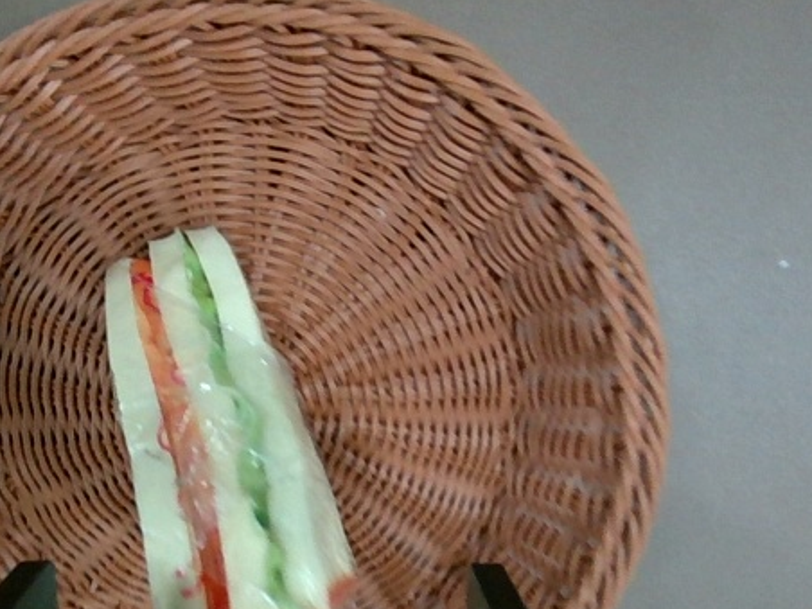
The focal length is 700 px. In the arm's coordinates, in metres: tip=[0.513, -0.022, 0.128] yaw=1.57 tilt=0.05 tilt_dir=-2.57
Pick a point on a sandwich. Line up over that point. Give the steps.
Sandwich: at (221, 458)
Where the gripper would land: (274, 543)
Gap right in the picture ≈ -0.016 m
Gap up in the picture ≈ 0.018 m
Picture right, in the arm's axes = (cos(yaw), sin(yaw)) = (cos(1.57), sin(1.57)) = (0.001, 1.000)
Picture up, in the arm's axes = (-sin(yaw), cos(yaw)) = (-1.000, 0.001)
Move = gap right × picture right + gap up × picture up = -0.016 × (0.001, 1.000) + 0.018 × (-1.000, 0.001) = (-0.018, -0.016) m
Target = tip + move = (0.513, -0.022) + (-0.018, -0.016) = (0.495, -0.038) m
Distance to move = √((-0.018)² + (-0.016)²) = 0.024 m
Lined up already (within 0.02 m)? 0.024 ≥ 0.02, so no
